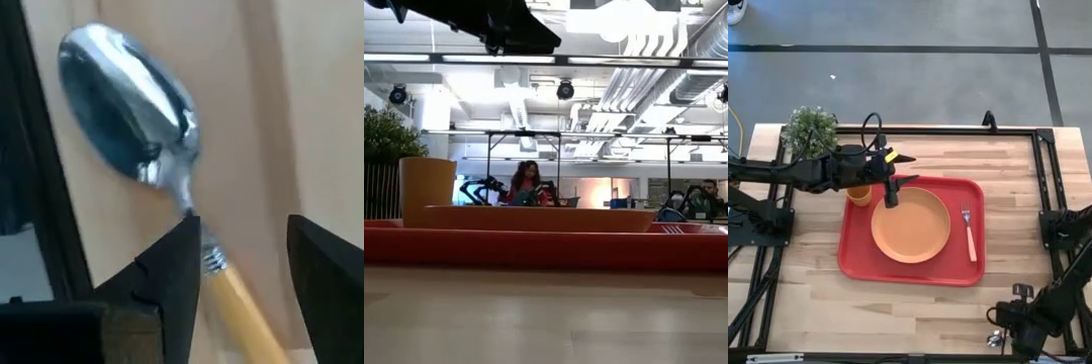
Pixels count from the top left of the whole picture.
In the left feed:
Operator: is the spoon located at (145, 148) left of the jaws
Write 1 for yes and 0 for no.
Robot: 1
Operator: remaining gripper advance to the spoon located at (145, 148) (centimetres)? Roughly is fine. Write numbers in words.
Robot: three centimetres
